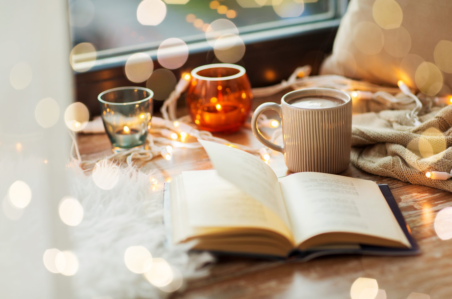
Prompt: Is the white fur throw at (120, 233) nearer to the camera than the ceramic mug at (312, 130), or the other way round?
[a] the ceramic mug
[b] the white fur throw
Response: [b] the white fur throw

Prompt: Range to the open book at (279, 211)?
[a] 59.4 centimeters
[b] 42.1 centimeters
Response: [a] 59.4 centimeters

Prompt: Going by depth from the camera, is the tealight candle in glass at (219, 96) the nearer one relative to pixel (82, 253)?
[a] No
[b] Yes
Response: [a] No

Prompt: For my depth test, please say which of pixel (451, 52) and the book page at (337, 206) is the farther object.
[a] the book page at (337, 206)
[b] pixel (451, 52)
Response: [b] pixel (451, 52)

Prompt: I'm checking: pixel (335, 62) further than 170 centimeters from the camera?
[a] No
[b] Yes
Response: [a] No

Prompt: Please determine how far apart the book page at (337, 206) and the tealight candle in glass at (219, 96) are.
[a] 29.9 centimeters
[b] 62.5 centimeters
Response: [a] 29.9 centimeters

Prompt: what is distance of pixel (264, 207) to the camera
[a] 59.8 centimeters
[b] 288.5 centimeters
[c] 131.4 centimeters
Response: [a] 59.8 centimeters

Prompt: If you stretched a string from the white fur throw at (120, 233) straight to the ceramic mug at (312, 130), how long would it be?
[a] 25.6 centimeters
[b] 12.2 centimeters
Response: [a] 25.6 centimeters

